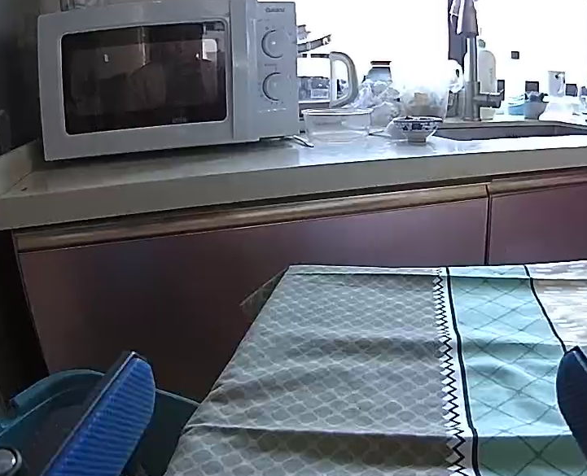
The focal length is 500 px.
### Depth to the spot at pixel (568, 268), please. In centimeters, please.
About 46.8 centimeters.

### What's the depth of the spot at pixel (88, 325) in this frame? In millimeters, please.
That's 646 millimeters.

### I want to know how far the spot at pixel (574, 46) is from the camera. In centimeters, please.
Close to 161.8 centimeters.

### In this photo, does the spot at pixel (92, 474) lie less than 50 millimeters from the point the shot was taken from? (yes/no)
no

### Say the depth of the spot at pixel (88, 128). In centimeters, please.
It's roughly 77.0 centimeters from the lens.

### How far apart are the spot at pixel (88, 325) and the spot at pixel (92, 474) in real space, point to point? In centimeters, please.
Around 61.9 centimeters.

